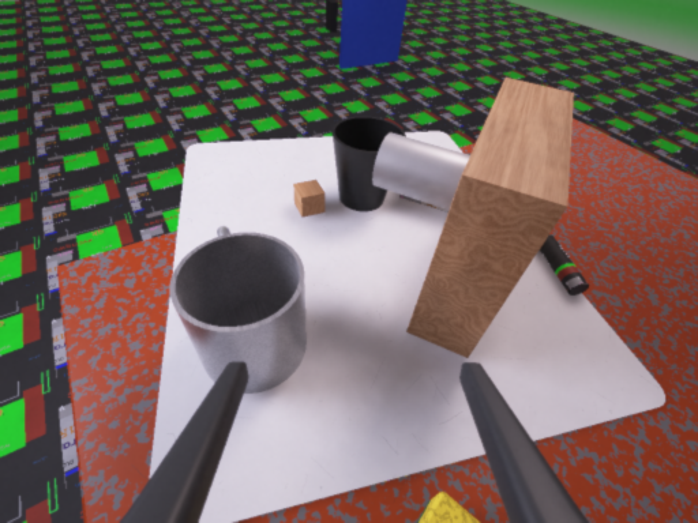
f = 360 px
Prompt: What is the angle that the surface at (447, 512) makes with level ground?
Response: 0°

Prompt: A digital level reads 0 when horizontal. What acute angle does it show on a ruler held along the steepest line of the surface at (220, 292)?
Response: 90°

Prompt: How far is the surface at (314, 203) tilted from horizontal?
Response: 89°

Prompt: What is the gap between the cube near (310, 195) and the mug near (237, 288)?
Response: 10cm

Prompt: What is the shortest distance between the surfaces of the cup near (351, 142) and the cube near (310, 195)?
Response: 2cm

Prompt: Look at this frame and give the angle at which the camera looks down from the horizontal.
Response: 47°

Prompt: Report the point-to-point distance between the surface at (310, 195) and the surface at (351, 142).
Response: 8cm

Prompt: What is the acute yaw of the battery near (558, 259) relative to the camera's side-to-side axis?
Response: 83°

